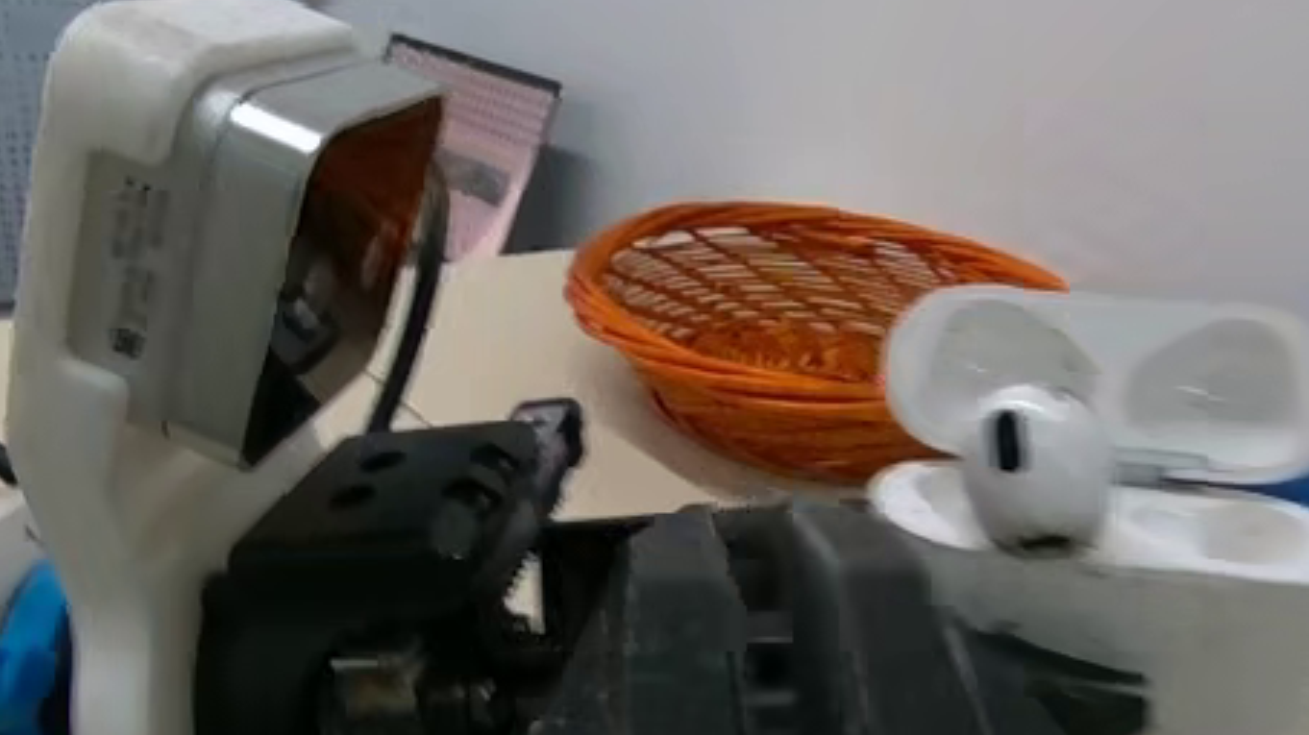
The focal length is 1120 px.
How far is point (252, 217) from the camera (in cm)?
11.0
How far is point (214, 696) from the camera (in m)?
0.133
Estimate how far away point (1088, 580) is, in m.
0.120
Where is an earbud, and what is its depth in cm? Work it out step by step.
Pixel: (1042, 479)
Edge pixels: (964, 468), (1111, 468)
Apparent span = 1111 − 964 = 147 px
Real span ≈ 1.6 cm
Distance = focal length × real span / apparent span = 1120 × 1.6 / 147 = 12.2 cm
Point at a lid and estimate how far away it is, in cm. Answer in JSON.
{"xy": [1151, 361], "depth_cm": 14.1}
